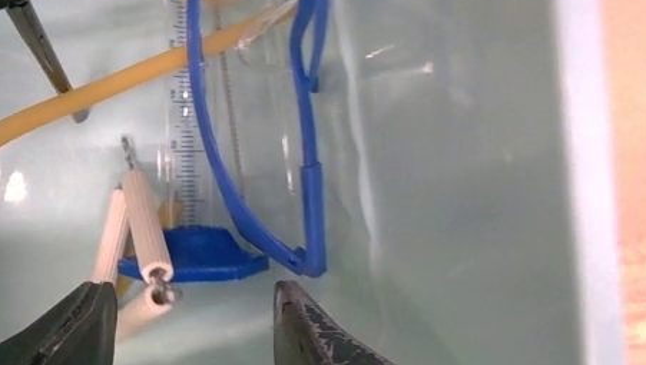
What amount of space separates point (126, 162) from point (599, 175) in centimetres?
17.0

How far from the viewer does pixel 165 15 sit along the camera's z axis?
24.4 centimetres

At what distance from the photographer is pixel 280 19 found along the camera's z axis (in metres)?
0.244

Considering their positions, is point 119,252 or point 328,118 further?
point 328,118

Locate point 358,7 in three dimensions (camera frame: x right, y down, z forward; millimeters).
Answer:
(11, -57, 205)

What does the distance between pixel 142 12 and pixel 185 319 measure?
130mm

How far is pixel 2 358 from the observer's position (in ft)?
0.283

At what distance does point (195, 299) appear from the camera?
26.1 cm

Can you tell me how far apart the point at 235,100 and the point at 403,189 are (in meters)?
0.090

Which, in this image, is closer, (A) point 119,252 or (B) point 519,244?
(B) point 519,244

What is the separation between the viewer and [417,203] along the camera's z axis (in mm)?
191

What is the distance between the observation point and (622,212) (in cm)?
32.7

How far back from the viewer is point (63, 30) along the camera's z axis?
0.763ft

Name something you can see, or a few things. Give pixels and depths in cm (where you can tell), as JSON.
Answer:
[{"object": "wire triangle", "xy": [142, 235]}, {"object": "blue-framed goggles", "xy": [311, 56], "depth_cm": 22.2}]

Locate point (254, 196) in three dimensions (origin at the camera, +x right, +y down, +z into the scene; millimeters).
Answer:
(-30, 6, 262)

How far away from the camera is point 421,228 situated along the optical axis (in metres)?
0.190

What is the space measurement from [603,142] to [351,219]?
0.357ft

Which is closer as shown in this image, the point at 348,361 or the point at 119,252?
the point at 348,361
